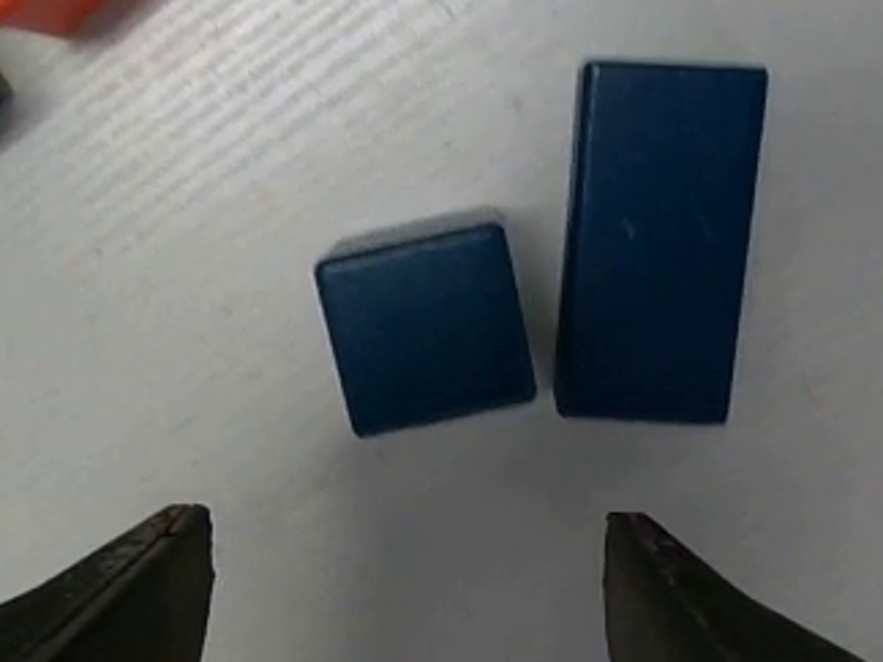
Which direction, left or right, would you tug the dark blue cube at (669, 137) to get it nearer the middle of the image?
Left

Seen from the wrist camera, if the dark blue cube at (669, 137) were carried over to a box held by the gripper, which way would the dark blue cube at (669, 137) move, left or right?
Left

